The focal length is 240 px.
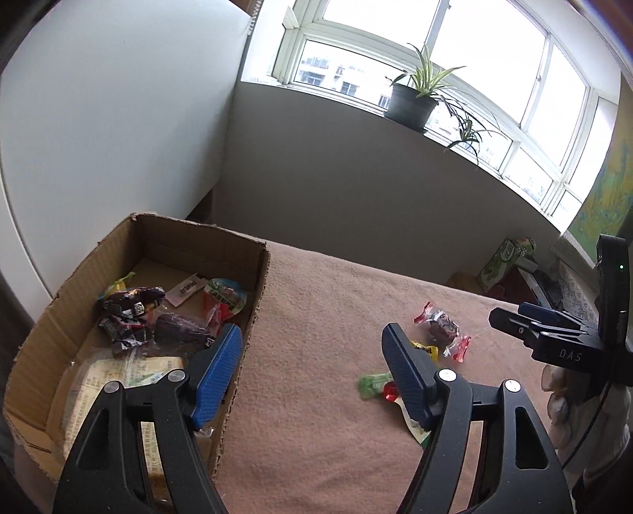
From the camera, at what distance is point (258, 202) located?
29.75 inches

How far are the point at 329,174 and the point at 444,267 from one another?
0.611 meters

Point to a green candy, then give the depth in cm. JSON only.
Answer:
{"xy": [372, 383], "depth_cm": 21.5}

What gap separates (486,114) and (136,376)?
188.6cm

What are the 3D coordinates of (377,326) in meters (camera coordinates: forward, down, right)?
(0.274, 0.075, 0.077)

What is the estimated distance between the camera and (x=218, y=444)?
0.431 ft

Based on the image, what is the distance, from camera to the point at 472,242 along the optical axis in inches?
32.11

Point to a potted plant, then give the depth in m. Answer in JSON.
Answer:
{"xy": [411, 99], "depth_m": 0.529}

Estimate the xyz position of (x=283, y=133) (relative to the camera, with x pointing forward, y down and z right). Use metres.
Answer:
(0.614, -0.365, -0.079)

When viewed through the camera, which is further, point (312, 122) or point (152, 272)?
point (312, 122)

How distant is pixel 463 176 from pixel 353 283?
2.098 ft

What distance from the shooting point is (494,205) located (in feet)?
2.312

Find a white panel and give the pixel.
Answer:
(99,131)

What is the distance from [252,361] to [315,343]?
0.067 meters

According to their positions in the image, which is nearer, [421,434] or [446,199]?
[421,434]

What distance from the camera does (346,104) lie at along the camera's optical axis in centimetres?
55.7

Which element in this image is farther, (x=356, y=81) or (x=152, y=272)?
(x=356, y=81)

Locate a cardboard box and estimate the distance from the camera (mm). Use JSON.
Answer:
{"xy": [237, 253], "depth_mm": 236}

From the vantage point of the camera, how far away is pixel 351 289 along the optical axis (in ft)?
1.016

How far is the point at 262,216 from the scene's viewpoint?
0.789 metres

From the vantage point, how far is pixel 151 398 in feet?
0.203
